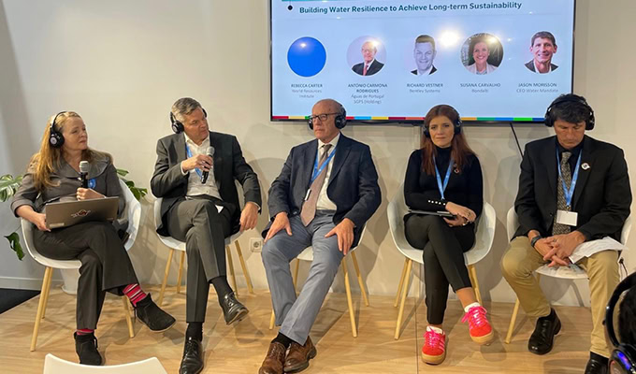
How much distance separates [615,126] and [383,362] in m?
2.09

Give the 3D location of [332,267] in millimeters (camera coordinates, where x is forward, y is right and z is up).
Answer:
(2568, 76, -425)

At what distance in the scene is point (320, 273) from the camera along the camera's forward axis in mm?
2527

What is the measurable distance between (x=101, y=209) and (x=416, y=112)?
2.03 meters

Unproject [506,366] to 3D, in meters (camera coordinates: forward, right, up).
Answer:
(2.43, 0.94, -0.90)

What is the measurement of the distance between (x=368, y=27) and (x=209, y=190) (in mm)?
1487

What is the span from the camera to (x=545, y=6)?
9.95 ft

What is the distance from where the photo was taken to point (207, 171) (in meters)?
2.82

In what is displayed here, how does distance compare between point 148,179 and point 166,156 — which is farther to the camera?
point 148,179

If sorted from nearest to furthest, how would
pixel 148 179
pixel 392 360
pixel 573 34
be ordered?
1. pixel 392 360
2. pixel 573 34
3. pixel 148 179

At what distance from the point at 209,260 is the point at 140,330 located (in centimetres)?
71

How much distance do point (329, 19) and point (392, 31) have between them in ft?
1.39

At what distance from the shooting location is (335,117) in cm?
295

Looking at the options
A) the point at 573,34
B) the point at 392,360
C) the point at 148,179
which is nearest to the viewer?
the point at 392,360

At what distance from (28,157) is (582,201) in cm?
378

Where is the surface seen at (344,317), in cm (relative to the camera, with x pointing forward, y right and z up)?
(306, 17, -82)

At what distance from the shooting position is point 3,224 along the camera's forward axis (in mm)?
3723

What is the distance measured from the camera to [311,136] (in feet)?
11.2

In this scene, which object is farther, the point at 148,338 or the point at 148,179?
the point at 148,179

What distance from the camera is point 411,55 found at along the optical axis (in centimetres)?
321

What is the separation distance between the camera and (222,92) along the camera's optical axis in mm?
3475

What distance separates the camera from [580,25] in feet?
9.99

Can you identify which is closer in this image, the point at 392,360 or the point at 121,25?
the point at 392,360
